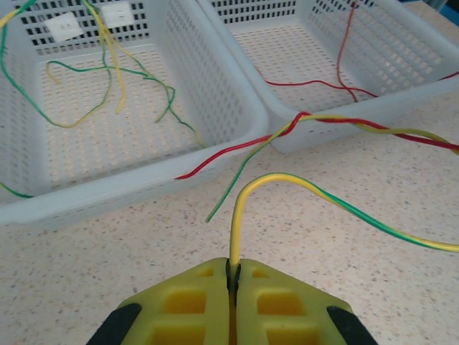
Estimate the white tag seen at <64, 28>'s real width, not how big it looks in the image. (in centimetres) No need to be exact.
4
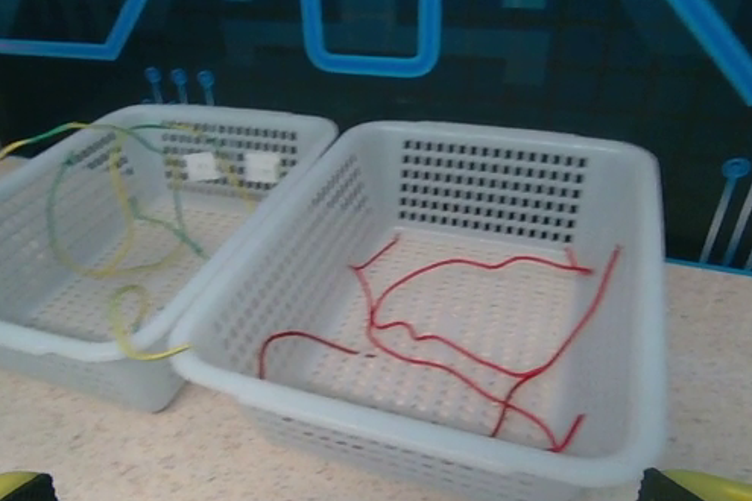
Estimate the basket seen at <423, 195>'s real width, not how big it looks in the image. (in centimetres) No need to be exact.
27
